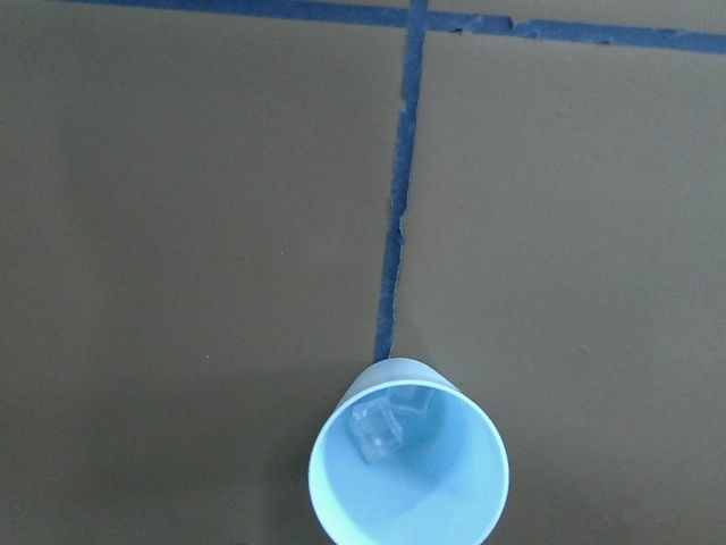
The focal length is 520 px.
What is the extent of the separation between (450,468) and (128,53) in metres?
0.267

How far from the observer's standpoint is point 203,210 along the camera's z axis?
281 millimetres

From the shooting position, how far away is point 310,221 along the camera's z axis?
0.280 meters

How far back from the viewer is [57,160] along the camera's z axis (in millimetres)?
282

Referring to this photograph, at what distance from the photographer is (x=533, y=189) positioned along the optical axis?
27.6 cm

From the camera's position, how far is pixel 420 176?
277 millimetres

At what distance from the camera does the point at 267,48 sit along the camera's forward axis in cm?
27.5

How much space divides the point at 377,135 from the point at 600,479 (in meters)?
0.222

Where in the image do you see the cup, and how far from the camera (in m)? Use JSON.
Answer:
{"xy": [408, 464], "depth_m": 0.270}

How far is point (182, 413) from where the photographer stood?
28.9 centimetres

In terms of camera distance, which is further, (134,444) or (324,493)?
(134,444)

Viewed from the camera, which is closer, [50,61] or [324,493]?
[324,493]

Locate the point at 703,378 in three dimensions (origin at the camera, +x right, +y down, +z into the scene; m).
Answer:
(0.182, 0.058, 0.280)

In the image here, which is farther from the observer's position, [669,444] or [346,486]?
[669,444]

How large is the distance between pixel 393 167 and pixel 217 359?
0.141 metres

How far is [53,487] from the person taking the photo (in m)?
0.293

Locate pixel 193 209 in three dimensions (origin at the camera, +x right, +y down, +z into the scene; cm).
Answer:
(-9.2, -3.3, 28.1)

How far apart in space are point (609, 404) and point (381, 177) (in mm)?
173
